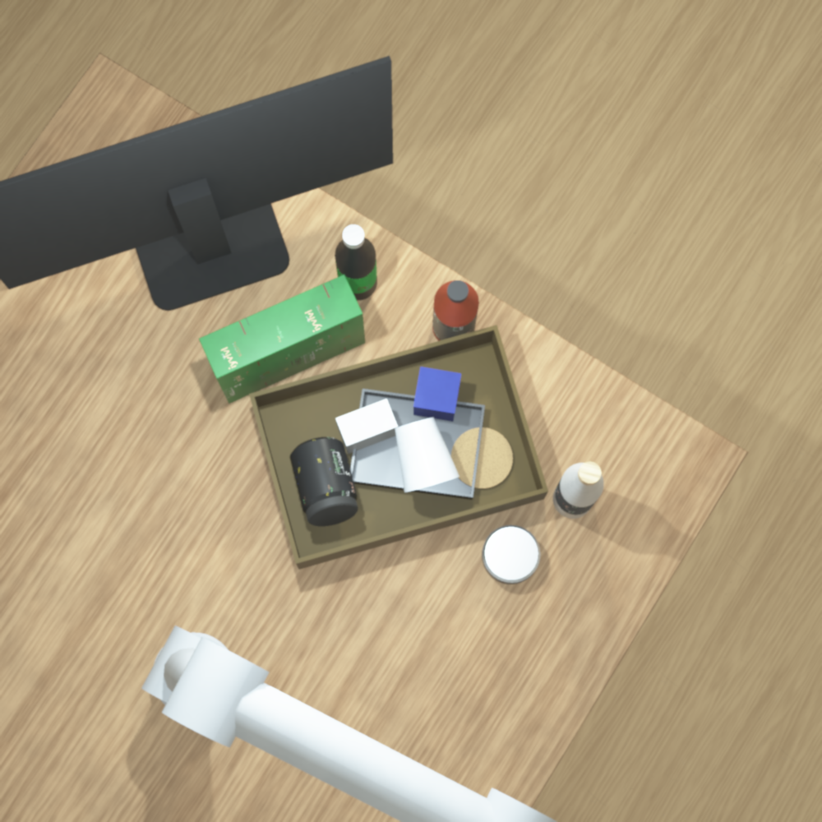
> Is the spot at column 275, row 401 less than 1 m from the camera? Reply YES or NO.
NO
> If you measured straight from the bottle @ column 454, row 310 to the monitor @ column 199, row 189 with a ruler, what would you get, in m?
0.40 m
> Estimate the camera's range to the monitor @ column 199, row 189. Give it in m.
2.24 m
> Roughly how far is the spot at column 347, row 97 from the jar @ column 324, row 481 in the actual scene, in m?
0.55 m
